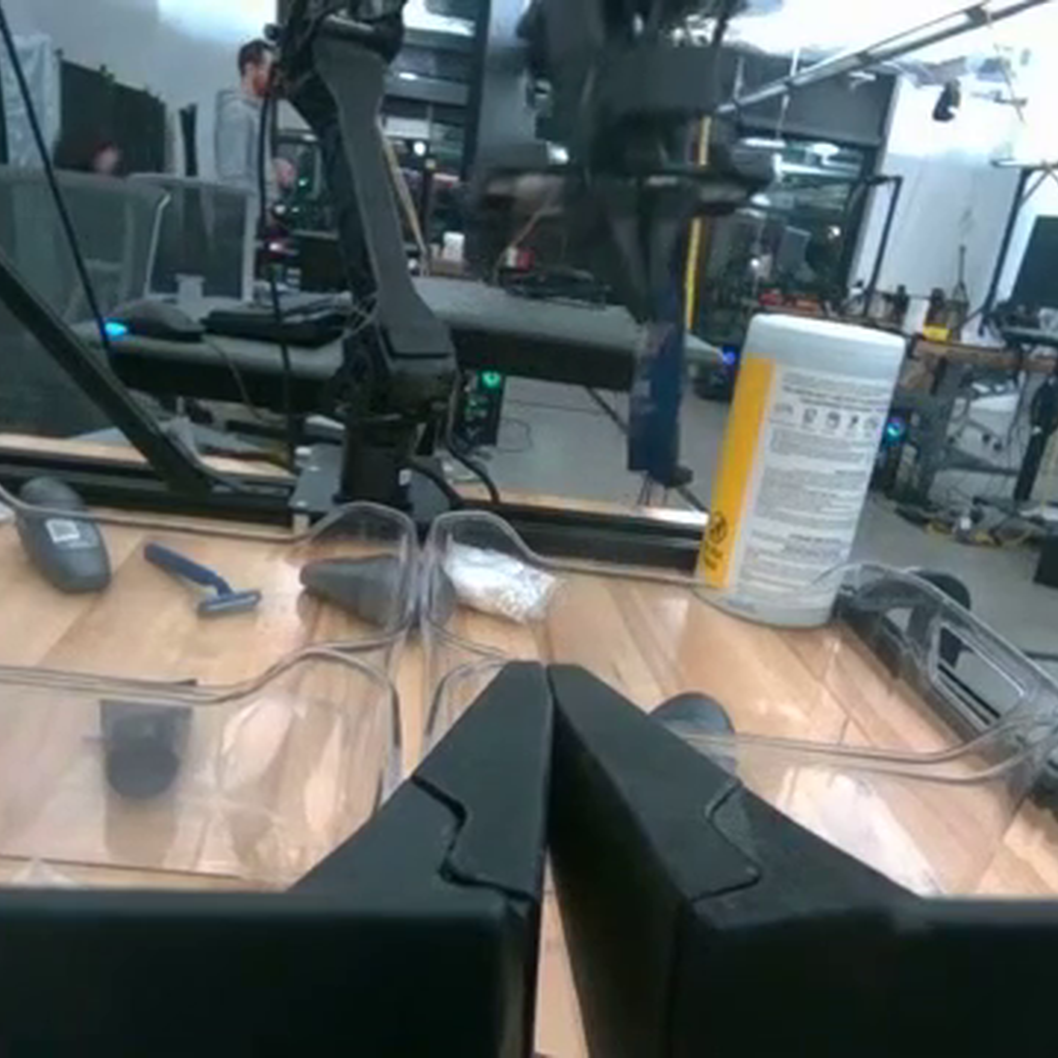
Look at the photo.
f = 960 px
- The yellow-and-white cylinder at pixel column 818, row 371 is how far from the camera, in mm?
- 640 millimeters
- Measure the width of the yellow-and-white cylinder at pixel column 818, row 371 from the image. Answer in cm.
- 10 centimeters
